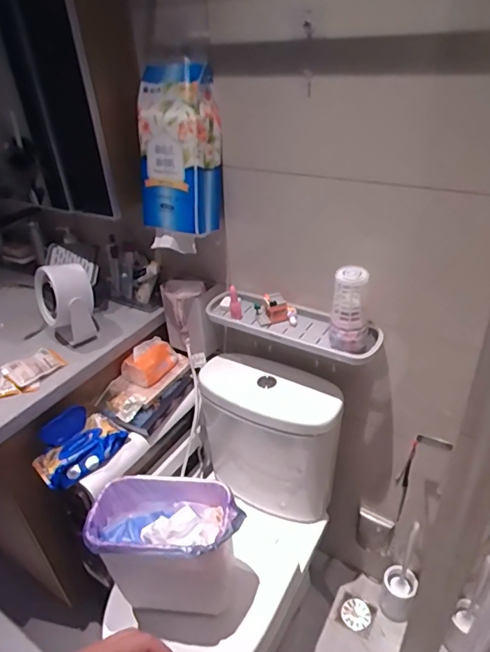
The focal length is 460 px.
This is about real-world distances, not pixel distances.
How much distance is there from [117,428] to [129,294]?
0.41 meters

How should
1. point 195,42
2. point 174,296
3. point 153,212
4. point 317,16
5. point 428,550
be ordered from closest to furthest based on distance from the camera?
1. point 317,16
2. point 195,42
3. point 153,212
4. point 174,296
5. point 428,550

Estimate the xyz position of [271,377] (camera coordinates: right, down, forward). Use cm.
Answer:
(6.3, 12.4, 111.7)

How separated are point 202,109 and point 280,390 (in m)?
0.64

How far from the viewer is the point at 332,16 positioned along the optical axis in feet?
2.66

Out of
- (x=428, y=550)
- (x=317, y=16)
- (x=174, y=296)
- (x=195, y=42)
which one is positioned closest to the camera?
(x=317, y=16)

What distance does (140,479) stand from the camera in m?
0.94

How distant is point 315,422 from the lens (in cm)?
100.9

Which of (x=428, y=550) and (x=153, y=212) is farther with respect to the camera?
(x=428, y=550)

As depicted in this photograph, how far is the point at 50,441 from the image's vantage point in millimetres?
1060

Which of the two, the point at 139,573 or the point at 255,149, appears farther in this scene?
the point at 255,149

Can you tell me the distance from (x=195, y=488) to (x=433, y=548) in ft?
2.68

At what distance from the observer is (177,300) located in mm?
1169

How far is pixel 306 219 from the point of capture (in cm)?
138.8

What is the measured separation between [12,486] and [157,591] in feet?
2.56

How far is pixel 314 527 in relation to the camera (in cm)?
118.1

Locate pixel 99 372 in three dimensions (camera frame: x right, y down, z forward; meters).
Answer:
(-0.363, 0.118, 1.156)

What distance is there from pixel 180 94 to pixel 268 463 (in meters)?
0.99

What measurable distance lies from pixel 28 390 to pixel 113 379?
0.25 m

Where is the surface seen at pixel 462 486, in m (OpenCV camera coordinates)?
(0.632, 0.466, 1.342)

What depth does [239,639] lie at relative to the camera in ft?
3.08

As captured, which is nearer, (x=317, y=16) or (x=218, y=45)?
(x=317, y=16)

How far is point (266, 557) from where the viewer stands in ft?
3.65
